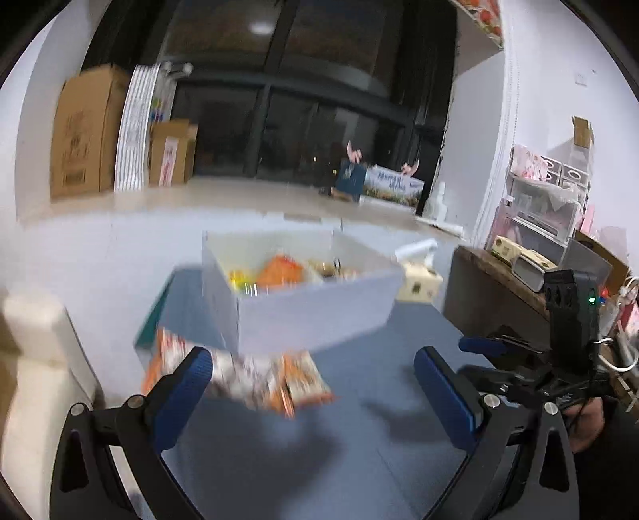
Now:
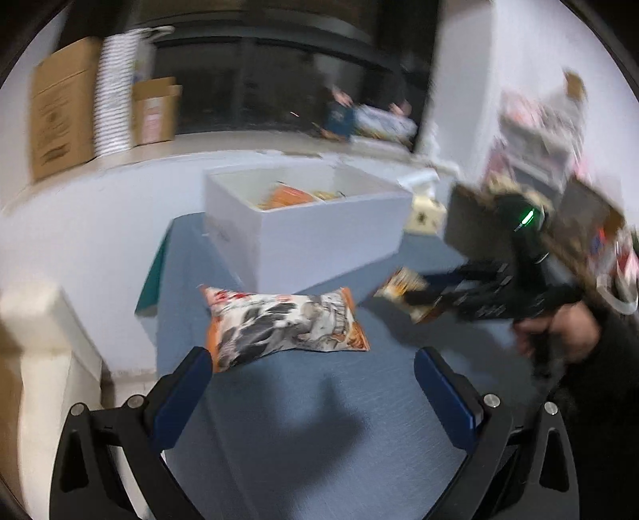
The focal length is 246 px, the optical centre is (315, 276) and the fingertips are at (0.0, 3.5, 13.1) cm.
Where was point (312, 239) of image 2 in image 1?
[292, 321]
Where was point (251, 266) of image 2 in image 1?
[234, 340]
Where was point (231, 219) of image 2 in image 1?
[218, 291]
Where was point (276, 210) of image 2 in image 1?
[256, 294]
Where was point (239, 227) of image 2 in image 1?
[224, 301]
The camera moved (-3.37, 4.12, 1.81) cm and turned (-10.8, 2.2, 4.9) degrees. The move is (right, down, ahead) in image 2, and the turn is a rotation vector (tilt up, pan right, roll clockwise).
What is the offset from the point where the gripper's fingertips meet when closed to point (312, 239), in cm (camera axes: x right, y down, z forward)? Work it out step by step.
Same point in image 1: (292, 321)
Lens distortion: small
Corrected for the turn = (292, 321) rotated by (10.8, -2.2, -4.9) degrees = (285, 276)
Disparity in y = 276 - 239 = 37 px
Pixels from centre = 276 - 276 = 0 px
Depth = (focal length * move down - pixels from centre * move ahead) / disparity = (246 * 4.12 - 0 * 1.81) / 37 = (1013.52 - 0) / 37 = 1013.52 / 37 = 27.4 cm
Right of the camera = (x - centre x) * depth / focal length = (312 - 315) * 27.4 / 246 = -0.3 cm
Down from the camera = (y - centre y) * depth / focal length = (239 - 276) * 27.4 / 246 = -4.1 cm
From the fingertips = (right, down, depth) - fingertips = (-0.3, -4.1, 27.4) - (0.0, 3.5, 13.1) = (-0.3, -7.6, 14.3) cm
Is that point where the fingertips would close? no
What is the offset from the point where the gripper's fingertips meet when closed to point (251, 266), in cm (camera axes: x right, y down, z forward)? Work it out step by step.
Same point in image 1: (234, 340)
Lens distortion: too large to triangulate
Estimated depth: about 25.9 cm
Right of the camera = (x - centre x) * depth / focal length = (251 - 315) * 25.9 / 246 = -6.7 cm
Down from the camera = (y - centre y) * depth / focal length = (266 - 276) * 25.9 / 246 = -1.1 cm
From the fingertips = (right, down, depth) - fingertips = (-6.7, -1.1, 25.9) - (0.0, 3.5, 13.1) = (-6.7, -4.6, 12.8) cm
Is that point where the fingertips would close? no
